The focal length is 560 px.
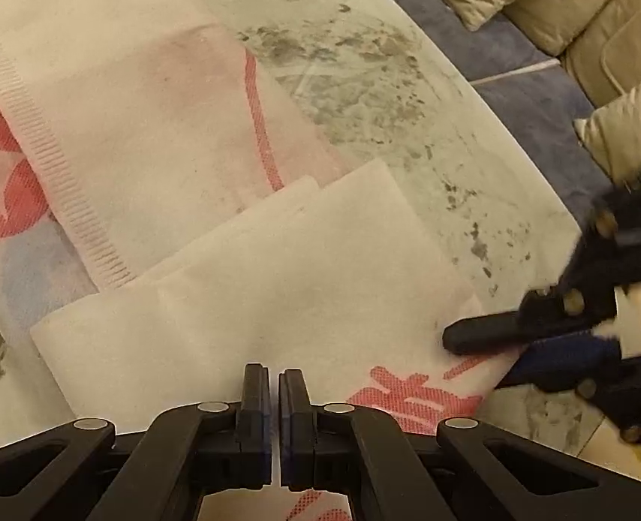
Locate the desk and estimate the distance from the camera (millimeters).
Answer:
(346, 59), 281 millimeters

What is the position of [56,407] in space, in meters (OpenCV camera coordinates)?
(-0.077, 0.044, 0.149)

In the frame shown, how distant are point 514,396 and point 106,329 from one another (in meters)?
0.167

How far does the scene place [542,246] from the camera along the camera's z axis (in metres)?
0.279

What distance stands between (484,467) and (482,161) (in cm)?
23.4

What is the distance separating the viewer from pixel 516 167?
302 mm

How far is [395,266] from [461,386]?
0.051m

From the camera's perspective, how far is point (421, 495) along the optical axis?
0.234 ft

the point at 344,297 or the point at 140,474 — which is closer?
the point at 140,474

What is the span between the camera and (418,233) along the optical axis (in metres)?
0.222

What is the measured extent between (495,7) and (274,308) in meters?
1.096

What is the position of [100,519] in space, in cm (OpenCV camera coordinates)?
(-2.7, 3.3, 6.2)

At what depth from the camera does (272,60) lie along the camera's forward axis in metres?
0.257

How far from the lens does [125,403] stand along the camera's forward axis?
14.8 centimetres

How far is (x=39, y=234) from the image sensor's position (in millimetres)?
169

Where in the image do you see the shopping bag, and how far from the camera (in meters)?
(151, 149), 0.196 meters

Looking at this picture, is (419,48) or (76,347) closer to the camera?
(76,347)

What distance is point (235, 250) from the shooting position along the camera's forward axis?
184 mm

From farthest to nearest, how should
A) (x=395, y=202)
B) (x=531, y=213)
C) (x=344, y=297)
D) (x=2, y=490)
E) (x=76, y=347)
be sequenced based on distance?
(x=531, y=213) → (x=395, y=202) → (x=344, y=297) → (x=76, y=347) → (x=2, y=490)
